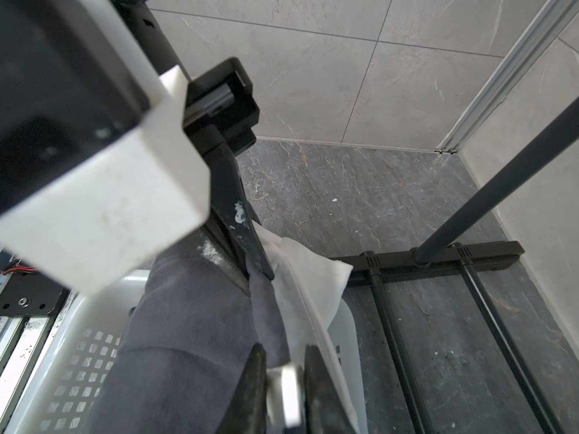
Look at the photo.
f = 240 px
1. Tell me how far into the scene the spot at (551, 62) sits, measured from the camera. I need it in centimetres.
42.8 cm.
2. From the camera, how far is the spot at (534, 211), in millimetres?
442 mm.
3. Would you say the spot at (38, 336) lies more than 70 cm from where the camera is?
No.
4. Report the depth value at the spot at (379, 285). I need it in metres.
0.337 m.
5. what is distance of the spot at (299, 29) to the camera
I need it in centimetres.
43.2 cm.
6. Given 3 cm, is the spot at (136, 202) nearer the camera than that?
No.
